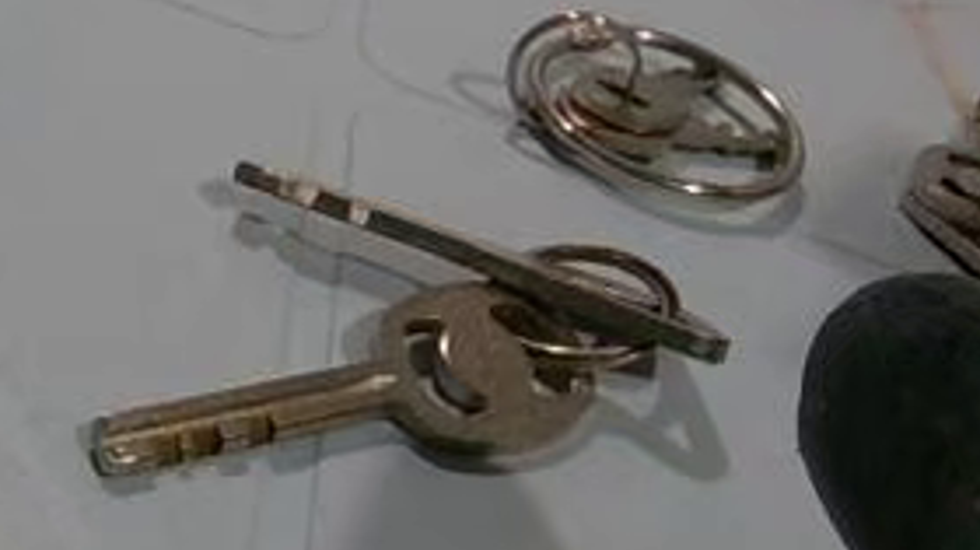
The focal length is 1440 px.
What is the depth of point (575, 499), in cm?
15.0
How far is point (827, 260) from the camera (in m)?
0.199
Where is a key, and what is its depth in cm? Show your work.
Position in the image: (575, 299)
Edge pixels: (238, 183), (725, 352)
Size in pixels = √((725 - 238)² + (352 - 183)²) = 515 px
Real size ≈ 6.0 cm
Distance from the camera = focal length · real size / size in pixels = 1440 · 6.0 / 515 = 16.8 cm
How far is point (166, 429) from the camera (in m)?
0.140
